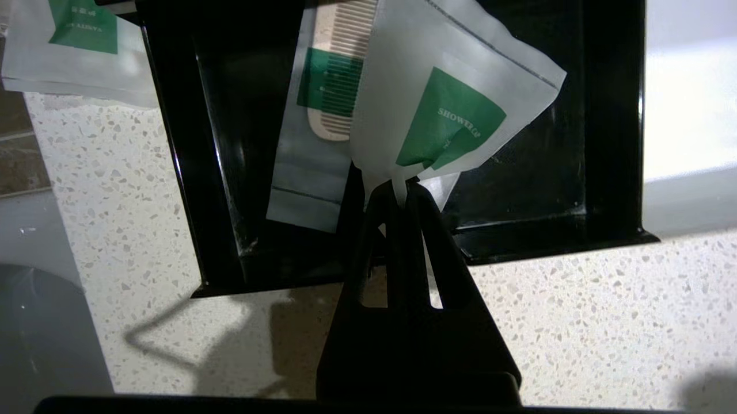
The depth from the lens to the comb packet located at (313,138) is 19.4 cm.
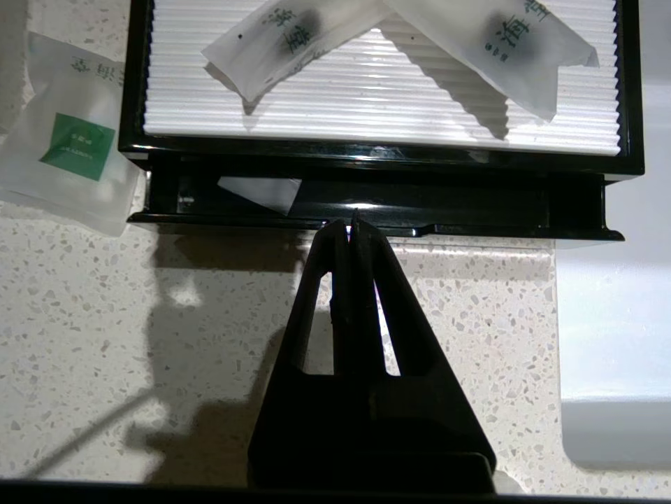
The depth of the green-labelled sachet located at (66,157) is 21.9 cm.
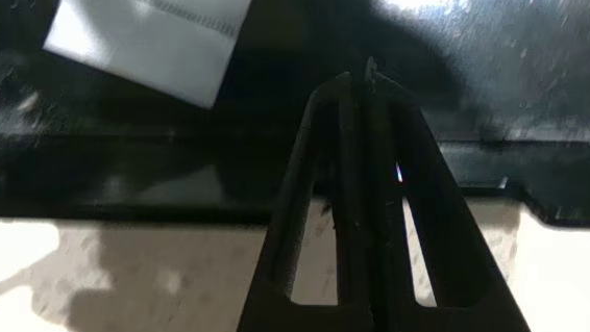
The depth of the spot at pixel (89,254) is 17.5 cm.
